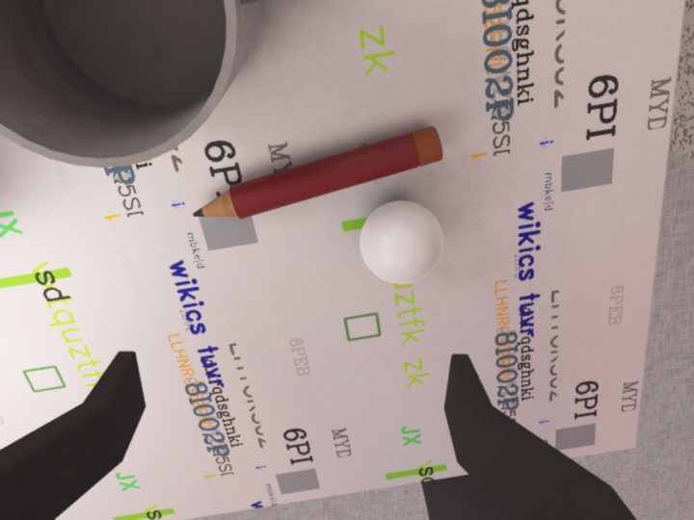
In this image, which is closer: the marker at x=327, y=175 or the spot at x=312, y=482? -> marker at x=327, y=175
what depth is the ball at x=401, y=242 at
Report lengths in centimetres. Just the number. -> 25.1
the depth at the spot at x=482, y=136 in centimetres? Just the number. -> 27.0
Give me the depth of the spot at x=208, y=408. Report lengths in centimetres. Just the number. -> 33.5
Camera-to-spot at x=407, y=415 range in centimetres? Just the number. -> 34.7
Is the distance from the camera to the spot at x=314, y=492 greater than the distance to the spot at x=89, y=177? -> Yep.
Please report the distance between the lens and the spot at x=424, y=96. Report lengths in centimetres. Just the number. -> 26.0
